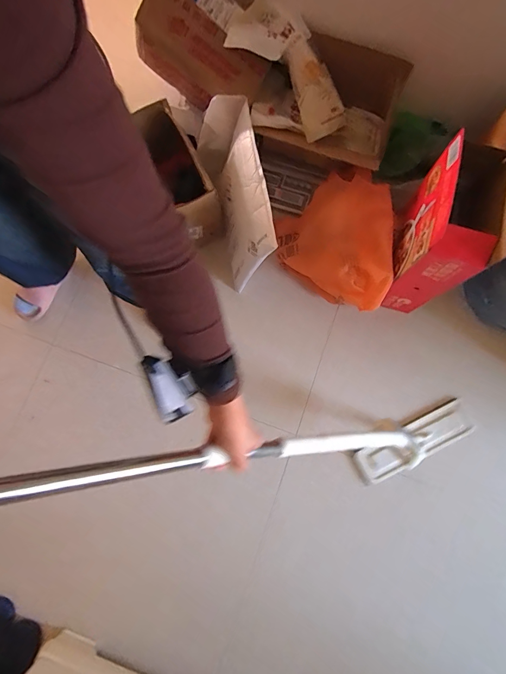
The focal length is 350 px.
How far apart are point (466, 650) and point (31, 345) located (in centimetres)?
146.6

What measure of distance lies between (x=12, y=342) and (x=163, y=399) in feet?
3.35

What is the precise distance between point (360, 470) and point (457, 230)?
65.8cm

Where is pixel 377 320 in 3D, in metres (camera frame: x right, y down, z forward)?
(0.379, -0.049, 1.073)

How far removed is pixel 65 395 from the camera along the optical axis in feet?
3.45

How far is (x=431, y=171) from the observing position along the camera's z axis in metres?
0.81

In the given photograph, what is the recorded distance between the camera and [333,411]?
3.337ft

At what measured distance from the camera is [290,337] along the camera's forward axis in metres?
1.09

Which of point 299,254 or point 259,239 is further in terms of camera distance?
point 299,254

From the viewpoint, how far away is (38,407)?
3.426 feet

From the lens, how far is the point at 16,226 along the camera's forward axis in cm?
70.7

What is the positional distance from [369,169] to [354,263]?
0.803 ft

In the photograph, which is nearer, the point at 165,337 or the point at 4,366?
the point at 165,337

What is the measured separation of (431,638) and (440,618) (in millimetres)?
57

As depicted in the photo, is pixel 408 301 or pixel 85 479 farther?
pixel 408 301

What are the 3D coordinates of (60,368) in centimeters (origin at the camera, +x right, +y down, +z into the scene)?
(-59.7, 9.7, 108.9)

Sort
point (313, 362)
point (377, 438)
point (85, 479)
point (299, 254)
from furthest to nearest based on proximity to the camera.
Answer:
point (313, 362) → point (299, 254) → point (377, 438) → point (85, 479)

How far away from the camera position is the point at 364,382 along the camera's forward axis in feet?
3.40

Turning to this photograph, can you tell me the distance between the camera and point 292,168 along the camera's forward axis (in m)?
1.08

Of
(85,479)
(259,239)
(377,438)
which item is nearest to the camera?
(85,479)

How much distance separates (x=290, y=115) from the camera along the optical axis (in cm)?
97.3

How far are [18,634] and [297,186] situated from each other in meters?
1.44

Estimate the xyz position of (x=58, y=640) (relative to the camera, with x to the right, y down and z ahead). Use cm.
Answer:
(-48.1, 75.3, 86.9)
